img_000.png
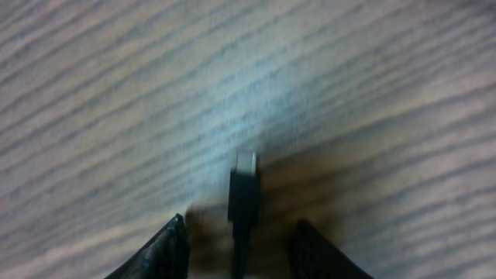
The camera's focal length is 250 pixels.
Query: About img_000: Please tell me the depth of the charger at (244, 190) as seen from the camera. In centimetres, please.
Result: 9.6cm
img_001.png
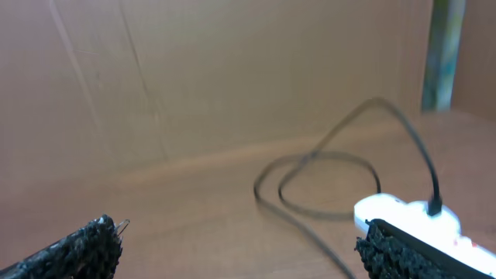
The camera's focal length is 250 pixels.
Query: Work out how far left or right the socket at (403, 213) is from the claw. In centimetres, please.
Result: Right 17.8cm
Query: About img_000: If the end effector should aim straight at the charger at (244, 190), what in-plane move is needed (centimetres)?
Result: Left 0.0cm / up 1.3cm
